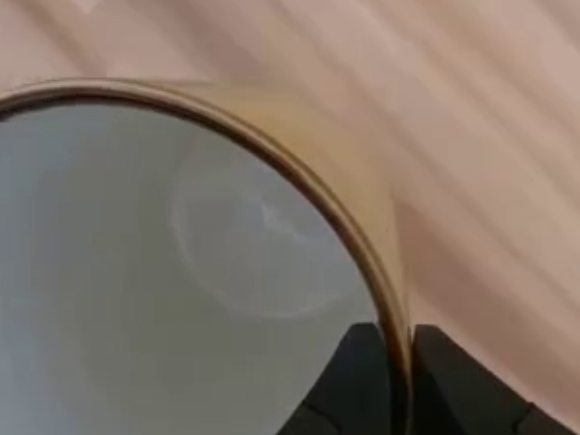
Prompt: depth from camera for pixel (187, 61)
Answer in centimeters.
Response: The camera is 33.1 centimeters from pixel (187, 61).

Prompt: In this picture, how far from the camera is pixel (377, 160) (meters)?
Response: Roughly 0.322 meters from the viewpoint.

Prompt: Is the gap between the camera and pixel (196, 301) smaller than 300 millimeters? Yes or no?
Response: Yes

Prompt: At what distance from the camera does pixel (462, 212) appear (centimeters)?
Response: Depth: 31.8 centimeters.

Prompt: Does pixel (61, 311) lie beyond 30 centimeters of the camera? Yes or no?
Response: No

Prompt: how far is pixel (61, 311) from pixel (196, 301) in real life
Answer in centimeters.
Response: Somewhere around 4.0 centimeters.

